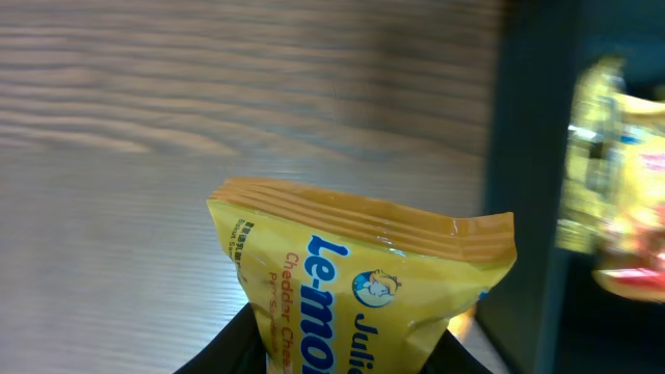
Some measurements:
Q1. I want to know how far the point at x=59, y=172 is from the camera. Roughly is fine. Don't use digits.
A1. twenty-three centimetres

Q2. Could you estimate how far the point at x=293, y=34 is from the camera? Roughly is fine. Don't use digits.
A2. twenty-one centimetres

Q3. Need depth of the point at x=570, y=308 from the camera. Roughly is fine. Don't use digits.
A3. twenty-one centimetres

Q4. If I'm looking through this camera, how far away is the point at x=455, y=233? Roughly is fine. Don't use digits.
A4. seven centimetres

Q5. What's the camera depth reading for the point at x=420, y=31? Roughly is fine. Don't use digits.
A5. twenty-one centimetres

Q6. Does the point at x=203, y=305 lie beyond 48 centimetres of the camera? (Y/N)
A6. N

